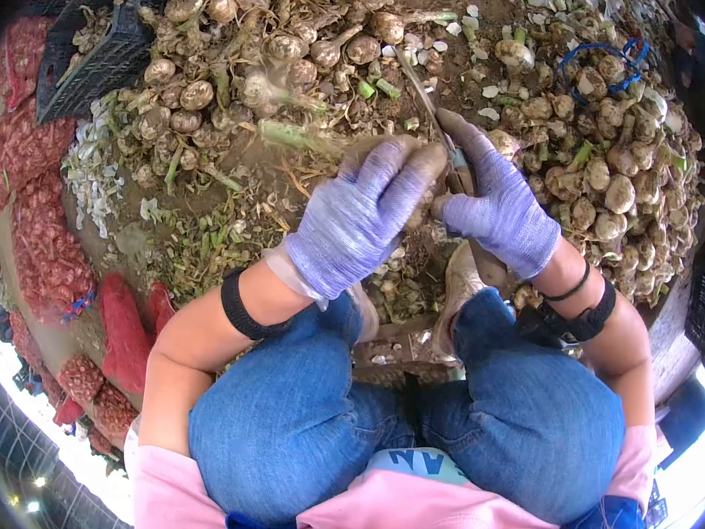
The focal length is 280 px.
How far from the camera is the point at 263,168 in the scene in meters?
0.481

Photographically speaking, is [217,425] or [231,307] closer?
[217,425]

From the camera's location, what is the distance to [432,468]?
0.174 meters

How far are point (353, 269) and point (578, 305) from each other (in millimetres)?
195

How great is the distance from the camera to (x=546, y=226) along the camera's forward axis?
0.550ft

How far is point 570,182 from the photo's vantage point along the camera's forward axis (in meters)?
0.322

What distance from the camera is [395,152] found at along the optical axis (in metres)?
0.174

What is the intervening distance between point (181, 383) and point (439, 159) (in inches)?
11.14

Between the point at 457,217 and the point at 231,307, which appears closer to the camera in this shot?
the point at 457,217

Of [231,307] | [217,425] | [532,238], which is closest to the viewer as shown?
[217,425]

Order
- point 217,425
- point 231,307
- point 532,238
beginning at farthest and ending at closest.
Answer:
point 231,307 → point 532,238 → point 217,425

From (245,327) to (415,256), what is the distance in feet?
1.220

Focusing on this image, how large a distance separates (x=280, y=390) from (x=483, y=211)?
192 millimetres

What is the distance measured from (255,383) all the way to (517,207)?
0.748 ft

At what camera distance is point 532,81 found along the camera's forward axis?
0.322 meters

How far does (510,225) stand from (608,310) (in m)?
0.131

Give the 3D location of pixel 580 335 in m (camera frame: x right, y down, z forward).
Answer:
(0.206, 0.066, 0.181)

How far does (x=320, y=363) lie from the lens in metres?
0.230

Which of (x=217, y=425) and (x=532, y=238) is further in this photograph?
(x=532, y=238)

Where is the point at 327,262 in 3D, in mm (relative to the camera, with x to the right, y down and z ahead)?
(-19, -1, 211)

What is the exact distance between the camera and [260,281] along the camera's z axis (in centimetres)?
23.1

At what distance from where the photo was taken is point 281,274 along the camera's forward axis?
217 millimetres

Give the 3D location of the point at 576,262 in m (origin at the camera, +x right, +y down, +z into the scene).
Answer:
(0.178, -0.001, 0.167)
